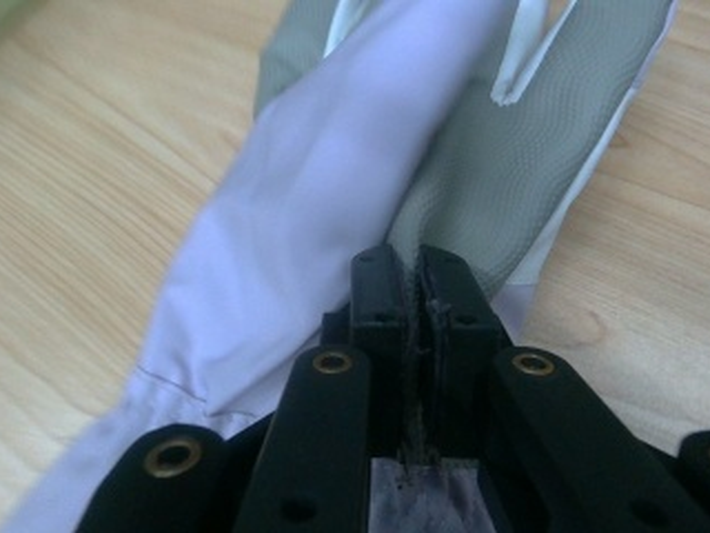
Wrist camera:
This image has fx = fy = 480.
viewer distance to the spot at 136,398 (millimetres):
126
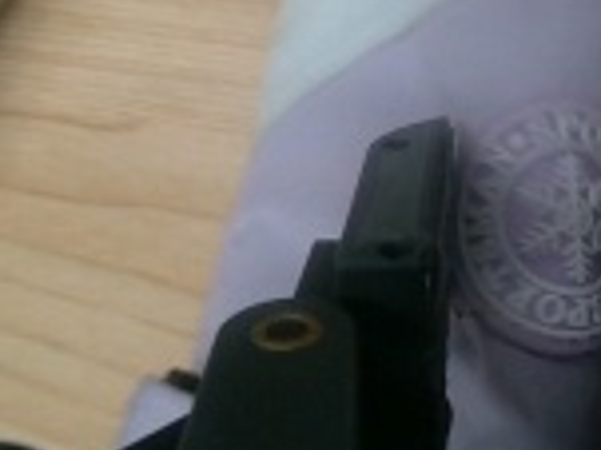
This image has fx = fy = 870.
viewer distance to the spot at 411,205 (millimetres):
83
